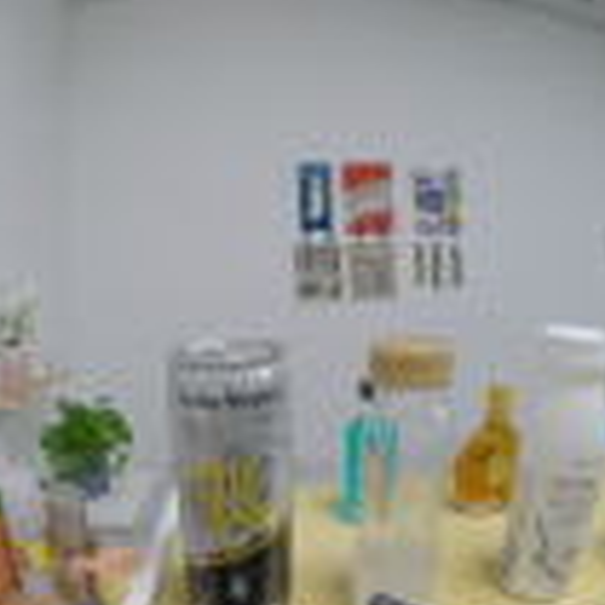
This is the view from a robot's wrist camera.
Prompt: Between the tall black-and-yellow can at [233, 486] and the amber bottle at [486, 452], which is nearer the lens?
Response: tall black-and-yellow can

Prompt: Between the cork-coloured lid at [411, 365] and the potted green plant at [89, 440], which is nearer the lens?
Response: cork-coloured lid

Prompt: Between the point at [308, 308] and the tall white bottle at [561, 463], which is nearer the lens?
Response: tall white bottle at [561, 463]

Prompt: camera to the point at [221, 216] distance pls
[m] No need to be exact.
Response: 2.00

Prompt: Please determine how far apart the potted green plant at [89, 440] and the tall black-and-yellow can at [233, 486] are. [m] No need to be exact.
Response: 1.28

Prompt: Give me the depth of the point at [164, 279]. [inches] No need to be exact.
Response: 79

